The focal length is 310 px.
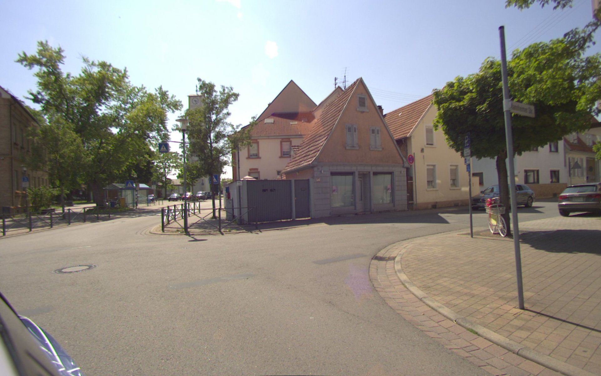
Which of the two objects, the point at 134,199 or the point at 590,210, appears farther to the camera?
the point at 134,199

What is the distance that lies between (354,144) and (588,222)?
33.1ft

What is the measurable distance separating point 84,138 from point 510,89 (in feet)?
105

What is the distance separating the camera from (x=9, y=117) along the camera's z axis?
86.0ft

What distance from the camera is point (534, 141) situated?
9006 mm

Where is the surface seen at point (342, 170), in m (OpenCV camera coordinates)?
(2.55, -0.88, 17.05)

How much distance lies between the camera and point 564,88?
5538 millimetres

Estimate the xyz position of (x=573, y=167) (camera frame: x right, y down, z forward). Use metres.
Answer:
(27.93, -1.89, 31.41)

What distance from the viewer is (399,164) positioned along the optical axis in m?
19.1

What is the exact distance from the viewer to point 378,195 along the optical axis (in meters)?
18.8

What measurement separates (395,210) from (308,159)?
6148 millimetres

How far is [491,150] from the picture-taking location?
9755 millimetres

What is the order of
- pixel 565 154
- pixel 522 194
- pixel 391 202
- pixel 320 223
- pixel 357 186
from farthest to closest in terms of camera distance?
1. pixel 565 154
2. pixel 391 202
3. pixel 357 186
4. pixel 320 223
5. pixel 522 194

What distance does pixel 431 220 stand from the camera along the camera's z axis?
13894mm

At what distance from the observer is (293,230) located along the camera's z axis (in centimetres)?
1322

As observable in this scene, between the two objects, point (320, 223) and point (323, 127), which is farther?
point (323, 127)

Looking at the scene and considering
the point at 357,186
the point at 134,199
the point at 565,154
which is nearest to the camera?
the point at 357,186

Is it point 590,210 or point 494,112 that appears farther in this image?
point 590,210

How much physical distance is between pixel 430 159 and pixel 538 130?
40.1 feet

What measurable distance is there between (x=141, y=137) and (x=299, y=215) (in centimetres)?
2748

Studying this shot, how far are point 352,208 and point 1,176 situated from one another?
92.6 ft

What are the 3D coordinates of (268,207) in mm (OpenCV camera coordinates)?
(-1311, 971, 14905)

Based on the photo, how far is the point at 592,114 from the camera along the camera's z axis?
5.36m
